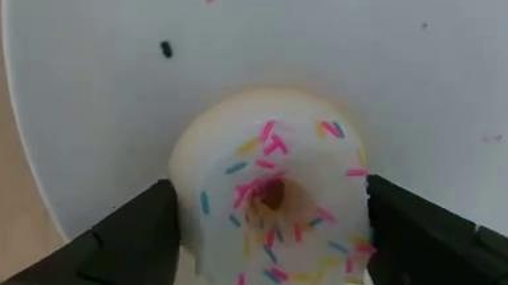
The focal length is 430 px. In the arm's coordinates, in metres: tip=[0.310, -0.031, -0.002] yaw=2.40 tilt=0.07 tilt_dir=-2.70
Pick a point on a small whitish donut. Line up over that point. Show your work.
Small whitish donut: pixel (272, 200)
Spot straight below the gripper: (264, 186)
Gap right in the picture ≈ 0.000 m
Gap up in the picture ≈ 0.004 m
Picture right, in the arm's axes = (cos(yaw), sin(yaw)) = (cos(2.40), sin(2.40)) = (-0.737, 0.675)
Picture up, in the arm's axes = (-sin(yaw), cos(yaw)) = (-0.675, -0.737)
Move = gap right × picture right + gap up × picture up = 0.000 × (-0.737, 0.675) + 0.004 × (-0.675, -0.737) = (-0.003, -0.003) m
Target = tip + move = (0.310, -0.031) + (-0.003, -0.003) = (0.307, -0.034) m
Length of the move = √((-0.003)² + (-0.003)²) = 0.004 m
Lined up before the move (within 0.02 m)? 0.004 < 0.02, so yes
